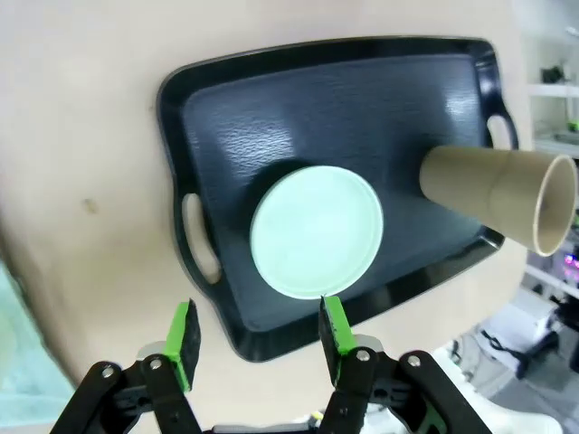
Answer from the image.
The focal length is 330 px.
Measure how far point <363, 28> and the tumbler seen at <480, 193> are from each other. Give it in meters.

0.197 m

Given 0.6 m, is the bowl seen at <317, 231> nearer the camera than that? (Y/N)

Y

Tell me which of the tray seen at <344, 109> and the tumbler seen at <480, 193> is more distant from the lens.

The tray

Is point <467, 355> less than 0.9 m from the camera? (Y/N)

N

